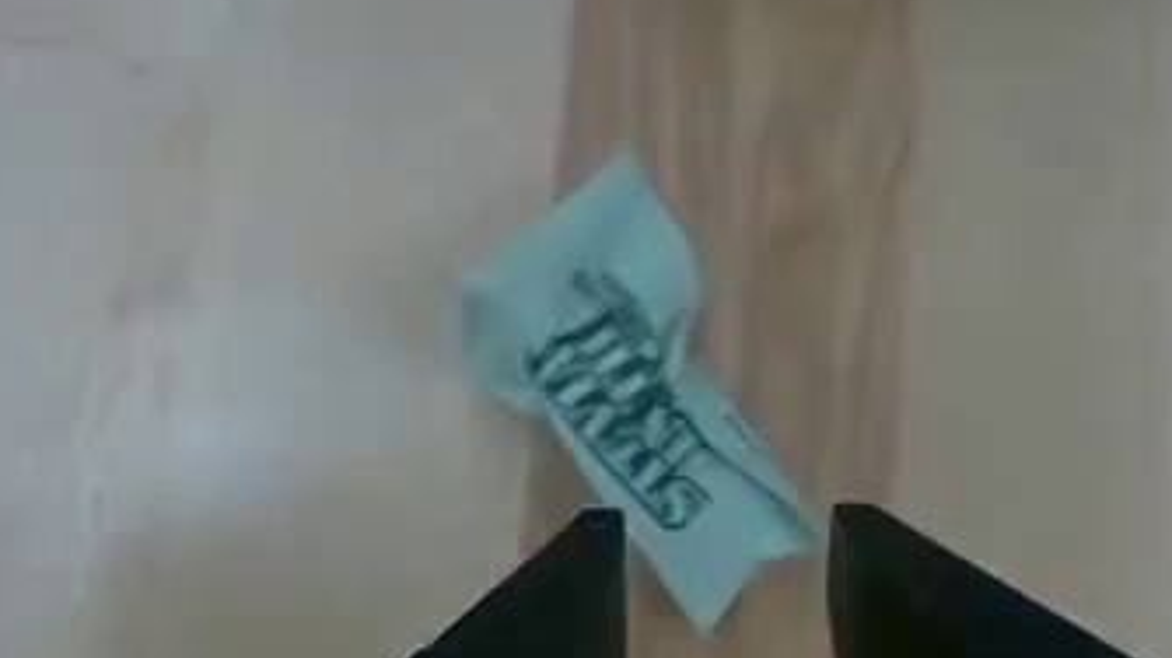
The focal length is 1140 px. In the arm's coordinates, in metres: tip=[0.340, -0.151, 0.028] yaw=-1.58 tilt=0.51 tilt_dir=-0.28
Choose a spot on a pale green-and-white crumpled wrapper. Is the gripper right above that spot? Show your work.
Pale green-and-white crumpled wrapper: pixel (624, 386)
Spot straight below the gripper: (689, 552)
Gap right in the image ≈ -0.008 m
Gap up in the image ≈ 0.020 m
Image right, in the arm's axes = (cos(yaw), sin(yaw)) = (cos(-1.58), sin(-1.58)) = (-0.009, -1.000)
Image up, in the arm's axes = (-sin(yaw), cos(yaw)) = (1.000, -0.009)
Move = gap right × image right + gap up × image up = -0.008 × (-0.009, -1.000) + 0.020 × (1.000, -0.009) = (0.020, 0.008) m
New position = tip + move = (0.340, -0.151) + (0.020, 0.008) = (0.360, -0.143) m
Length of the move = √(0.020² + 0.008²) = 0.022 m
Lined up (within 0.02 m)? 0.022 ≥ 0.02, so no
